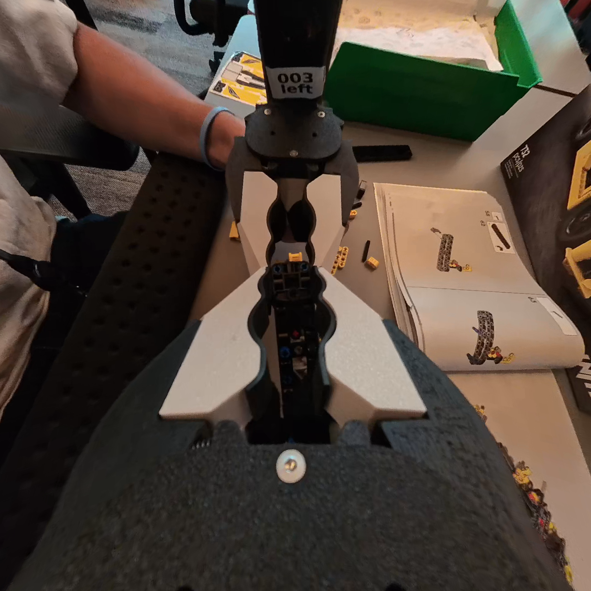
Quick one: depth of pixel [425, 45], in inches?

14.2

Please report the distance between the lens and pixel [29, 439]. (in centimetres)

20.5

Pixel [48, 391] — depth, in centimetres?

21.8

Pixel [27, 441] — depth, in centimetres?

20.4

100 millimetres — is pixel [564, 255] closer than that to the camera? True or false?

False.

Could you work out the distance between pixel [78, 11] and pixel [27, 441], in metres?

0.612

